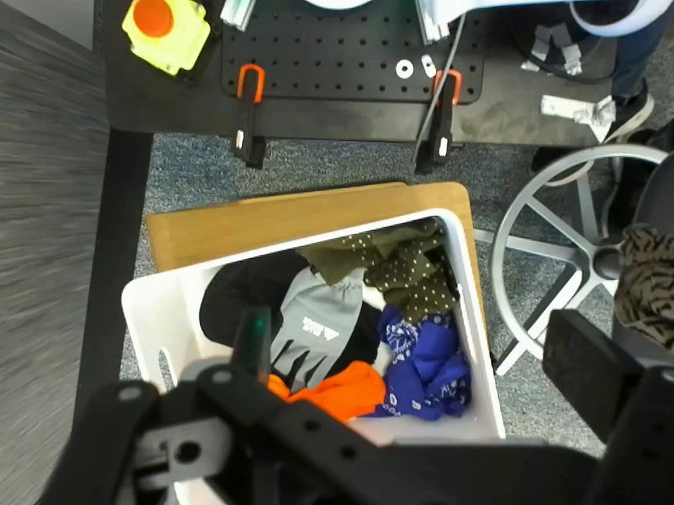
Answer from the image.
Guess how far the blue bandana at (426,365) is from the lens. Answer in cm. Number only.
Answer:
67
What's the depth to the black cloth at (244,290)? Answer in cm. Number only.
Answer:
68
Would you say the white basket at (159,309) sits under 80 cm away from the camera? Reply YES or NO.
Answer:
YES.
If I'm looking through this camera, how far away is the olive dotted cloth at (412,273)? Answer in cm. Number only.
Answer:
60
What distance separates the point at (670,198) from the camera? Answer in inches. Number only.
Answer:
24
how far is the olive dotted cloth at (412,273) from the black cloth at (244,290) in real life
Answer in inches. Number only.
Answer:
9
